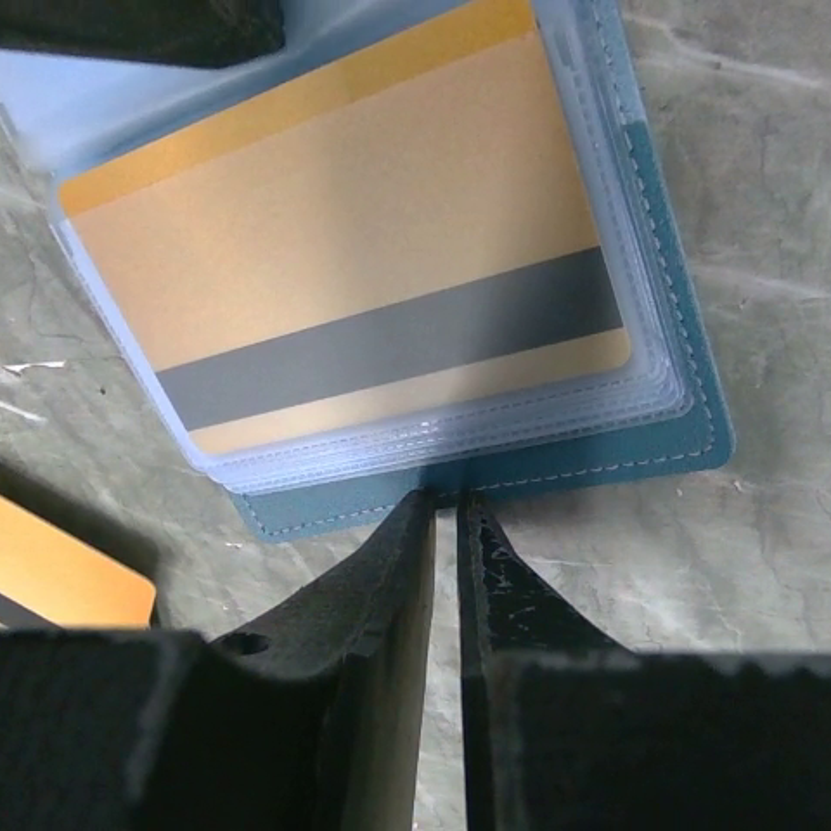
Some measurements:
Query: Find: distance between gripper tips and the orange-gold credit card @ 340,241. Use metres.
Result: 0.057 meters
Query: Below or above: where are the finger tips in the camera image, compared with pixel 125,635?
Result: above
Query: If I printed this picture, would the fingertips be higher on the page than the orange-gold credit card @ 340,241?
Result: no
